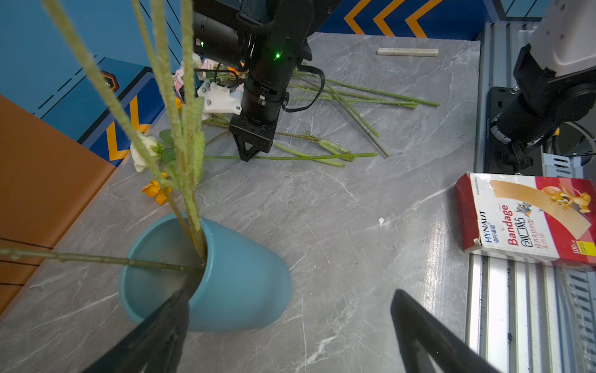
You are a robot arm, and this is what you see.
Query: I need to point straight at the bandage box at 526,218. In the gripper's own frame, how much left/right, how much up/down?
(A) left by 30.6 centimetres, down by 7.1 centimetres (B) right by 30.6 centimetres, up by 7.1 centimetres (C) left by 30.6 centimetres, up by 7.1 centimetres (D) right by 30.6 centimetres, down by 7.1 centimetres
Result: D
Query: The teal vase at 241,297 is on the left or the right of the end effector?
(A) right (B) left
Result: B
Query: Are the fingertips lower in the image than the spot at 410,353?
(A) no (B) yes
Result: A
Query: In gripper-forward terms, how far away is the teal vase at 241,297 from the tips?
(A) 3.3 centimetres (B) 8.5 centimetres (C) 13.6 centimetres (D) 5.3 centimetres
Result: D
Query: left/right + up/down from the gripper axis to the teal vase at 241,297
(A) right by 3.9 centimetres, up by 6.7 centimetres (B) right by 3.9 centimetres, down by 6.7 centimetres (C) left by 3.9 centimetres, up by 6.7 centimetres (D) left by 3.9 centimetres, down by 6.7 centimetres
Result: D
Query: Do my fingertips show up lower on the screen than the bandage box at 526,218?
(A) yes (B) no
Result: A
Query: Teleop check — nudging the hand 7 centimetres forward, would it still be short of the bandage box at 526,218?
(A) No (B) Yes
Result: B
